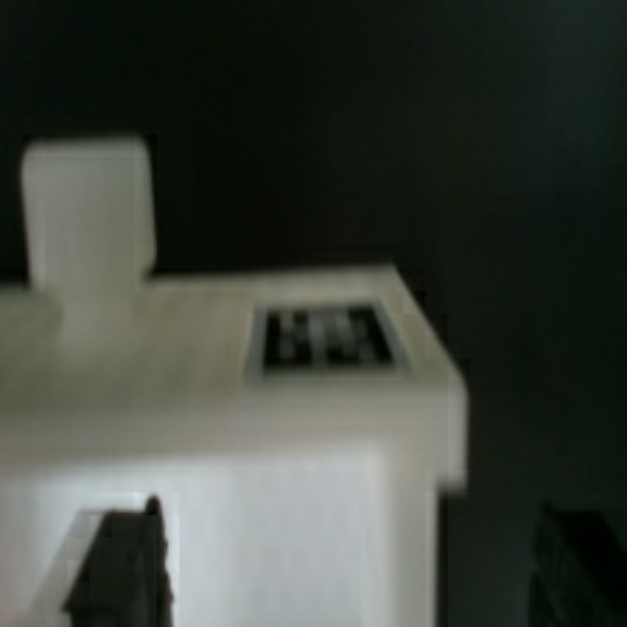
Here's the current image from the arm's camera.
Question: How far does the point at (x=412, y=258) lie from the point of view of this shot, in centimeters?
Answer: Approximately 10.0 centimeters.

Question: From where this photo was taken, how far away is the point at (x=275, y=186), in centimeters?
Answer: Approximately 9.7 centimeters.

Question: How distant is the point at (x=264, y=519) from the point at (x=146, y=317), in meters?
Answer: Approximately 0.040 meters.

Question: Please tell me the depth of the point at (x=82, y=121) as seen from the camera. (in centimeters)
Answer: Approximately 9.3 centimeters.

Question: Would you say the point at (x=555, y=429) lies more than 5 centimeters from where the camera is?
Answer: Yes.

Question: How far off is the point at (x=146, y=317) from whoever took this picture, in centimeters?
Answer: Approximately 8.4 centimeters.

